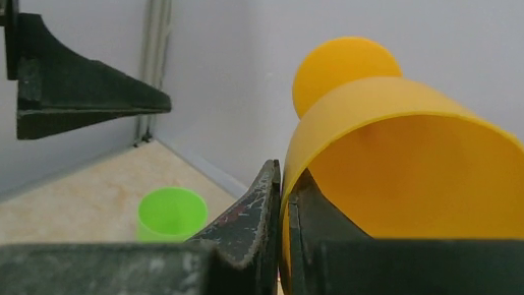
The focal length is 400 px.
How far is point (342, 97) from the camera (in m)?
0.141
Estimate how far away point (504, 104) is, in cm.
50.4
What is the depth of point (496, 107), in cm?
51.0
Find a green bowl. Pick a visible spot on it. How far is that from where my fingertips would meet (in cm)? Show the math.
Where the fingertips would meet: at (287, 171), depth ≈ 14.9 cm
Green bowl: at (171, 211), depth ≈ 52.4 cm
Ahead = object depth - fingertip depth = 52.4 - 14.9 = 37.5 cm
Right of the fingertips ≈ -16.2 cm
Down from the fingertips ≈ 10.3 cm
Total distance = √(ahead² + right² + down²) = √(37.5² + (-16.2)² + 10.3²) = 42.1 cm
